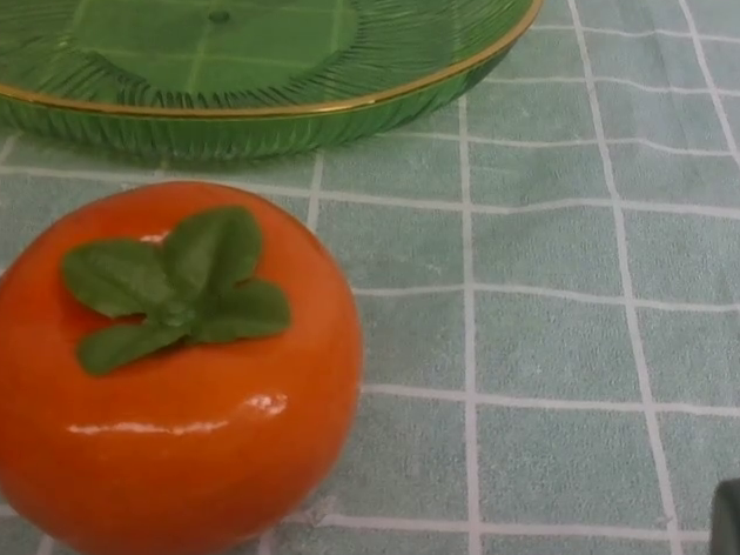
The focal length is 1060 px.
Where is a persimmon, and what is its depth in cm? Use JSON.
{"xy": [160, 387], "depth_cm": 20.3}
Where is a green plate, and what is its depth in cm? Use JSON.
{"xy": [196, 12], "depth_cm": 40.0}
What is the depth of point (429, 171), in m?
0.346
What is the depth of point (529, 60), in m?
0.396
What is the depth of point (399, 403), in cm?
27.7
